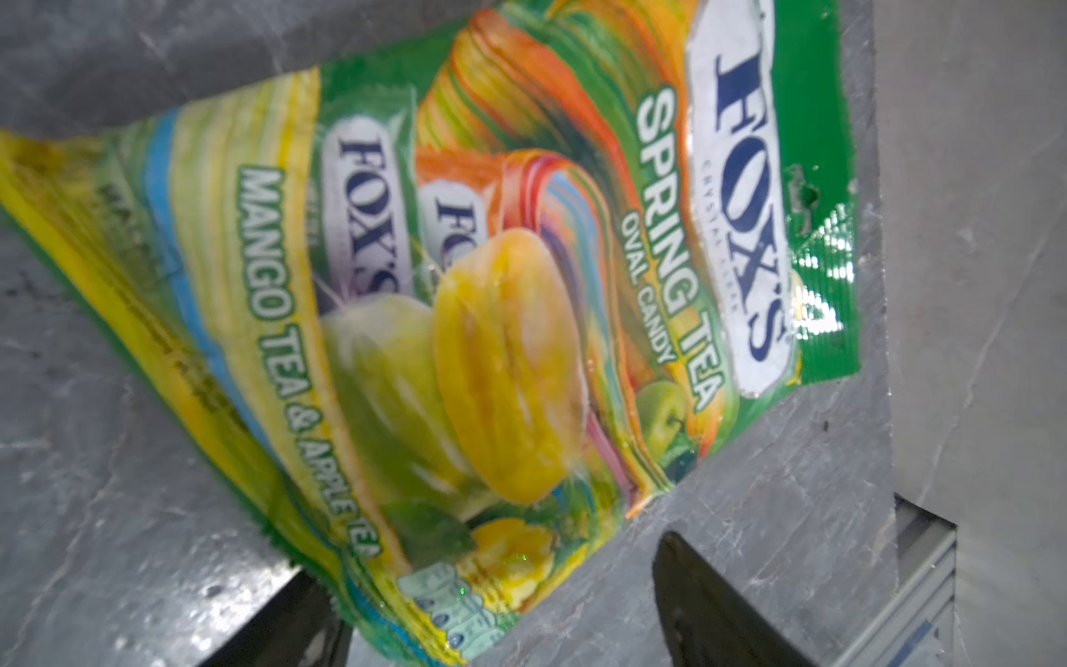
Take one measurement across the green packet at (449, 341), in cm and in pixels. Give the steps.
True size ≈ 17.2 cm
Endpoints: (174, 413), (853, 237)
Size in pixels = √((853 - 174)² + (413 - 237)²) = 701 px
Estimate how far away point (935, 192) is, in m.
0.186
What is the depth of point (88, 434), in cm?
7.5
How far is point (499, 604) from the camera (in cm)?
9.1
